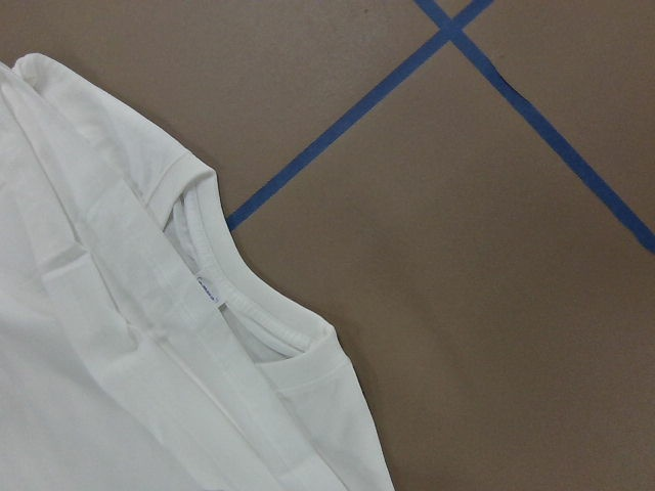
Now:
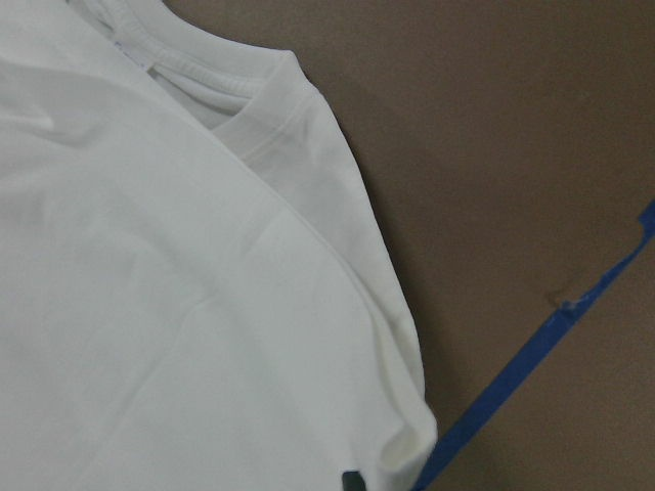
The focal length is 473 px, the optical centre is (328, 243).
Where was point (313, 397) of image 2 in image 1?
out of view
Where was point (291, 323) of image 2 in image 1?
out of view
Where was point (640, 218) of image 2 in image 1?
out of view
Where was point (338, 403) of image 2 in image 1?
out of view
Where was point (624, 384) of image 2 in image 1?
out of view
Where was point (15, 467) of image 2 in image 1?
out of view
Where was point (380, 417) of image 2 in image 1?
out of view
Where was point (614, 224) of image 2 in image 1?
out of view
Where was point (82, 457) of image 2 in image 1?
out of view
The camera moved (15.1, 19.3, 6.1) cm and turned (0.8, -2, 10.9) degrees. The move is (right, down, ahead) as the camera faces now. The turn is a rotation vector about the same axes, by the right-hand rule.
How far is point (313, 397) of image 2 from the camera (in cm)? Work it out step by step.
Same point in image 1: out of view, so can't triangulate
Depth: about 20.5 cm
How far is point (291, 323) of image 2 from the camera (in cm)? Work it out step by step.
Same point in image 1: out of view, so can't triangulate
Depth: about 21.6 cm
